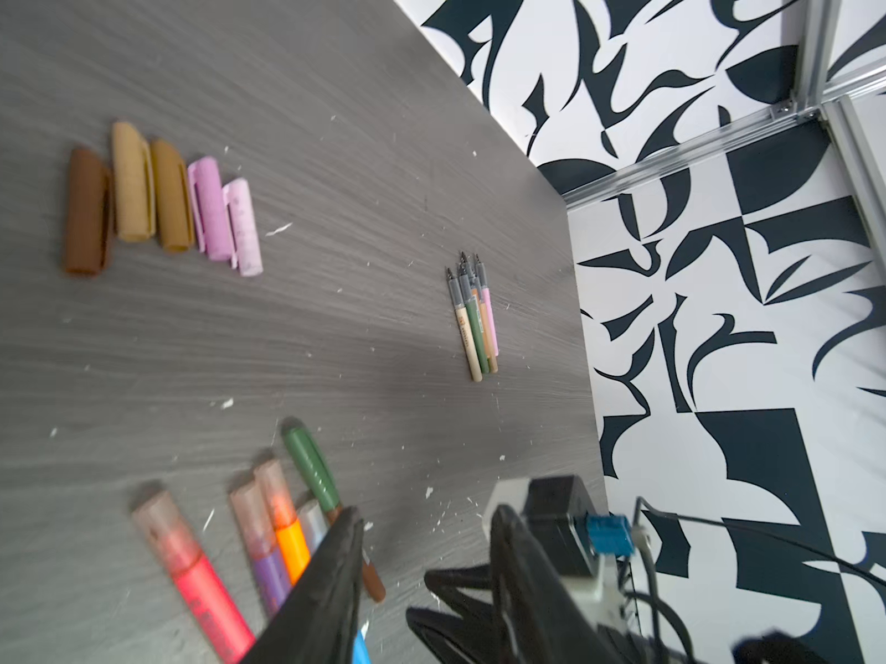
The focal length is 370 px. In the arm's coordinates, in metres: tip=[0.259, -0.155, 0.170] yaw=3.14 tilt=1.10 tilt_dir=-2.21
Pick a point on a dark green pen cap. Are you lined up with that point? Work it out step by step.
Dark green pen cap: pixel (305, 452)
Spot straight below the gripper: (181, 493)
Offset right in the picture ≈ 0.065 m
Offset up in the picture ≈ 0.018 m
Picture right, in the arm's axes = (cos(yaw), sin(yaw)) = (cos(3.14), sin(3.14)) = (-1.000, 0.002)
Picture up, in the arm's axes = (-sin(yaw), cos(yaw)) = (-0.002, -1.000)
Move = offset right * picture right + offset up * picture up = 0.065 * (-1.000, 0.002) + 0.018 * (-0.002, -1.000) = (-0.065, -0.018) m
New position = tip + move = (0.259, -0.155) + (-0.065, -0.018) = (0.194, -0.173) m
Length of the move = sqrt((-0.065)^2 + (-0.018)^2) = 0.067 m
Lined up (within 0.02 m)? 0.067 >= 0.02, so no
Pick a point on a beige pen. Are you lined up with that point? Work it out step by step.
Beige pen: pixel (452, 284)
Spot straight below the gripper: (181, 493)
Offset right in the picture ≈ 0.236 m
Offset up in the picture ≈ 0.185 m
Picture right, in the arm's axes = (cos(yaw), sin(yaw)) = (cos(3.14), sin(3.14)) = (-1.000, 0.002)
Picture up, in the arm's axes = (-sin(yaw), cos(yaw)) = (-0.002, -1.000)
Move = offset right * picture right + offset up * picture up = 0.236 * (-1.000, 0.002) + 0.185 * (-0.002, -1.000) = (-0.236, -0.185) m
New position = tip + move = (0.259, -0.155) + (-0.236, -0.185) = (0.023, -0.340) m
Length of the move = sqrt((-0.236)^2 + (-0.185)^2) = 0.300 m
Lined up (within 0.02 m)? 0.300 >= 0.02, so no
